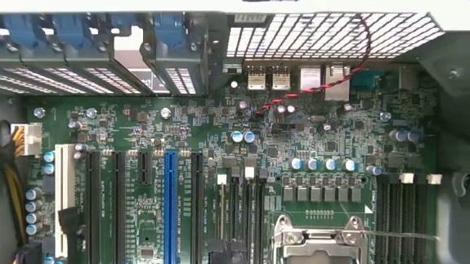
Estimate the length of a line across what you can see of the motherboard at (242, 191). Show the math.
Actual span ≈ 31.4 cm
Edges: (28, 191), (433, 191)
Span in the image = 433 - 28 = 405 px
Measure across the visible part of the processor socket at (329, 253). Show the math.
Actual span ≈ 7.5 cm
Edges: (271, 252), (367, 254)
Span in the image = sqrt((367 - 271)^2 + (254 - 252)^2) = 96 px
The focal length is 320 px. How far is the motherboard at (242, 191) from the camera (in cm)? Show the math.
Depth = focal length * actual span / span in the image = 320 * 31.4 / 405 = 24.8 cm
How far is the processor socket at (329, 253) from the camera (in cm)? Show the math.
Depth = focal length * actual span / span in the image = 320 * 7.5 / 96 = 25.0 cm
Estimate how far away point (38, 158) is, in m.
0.252
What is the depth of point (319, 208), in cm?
25.0
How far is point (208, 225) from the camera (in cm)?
25.2
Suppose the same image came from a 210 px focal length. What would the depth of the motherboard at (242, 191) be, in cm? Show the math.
Depth = focal length * actual span / span in the image = 210 * 31.4 / 405 = 16.3 cm
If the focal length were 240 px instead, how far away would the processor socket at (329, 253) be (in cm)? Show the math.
Depth = focal length * actual span / span in the image = 240 * 7.5 / 96 = 18.8 cm
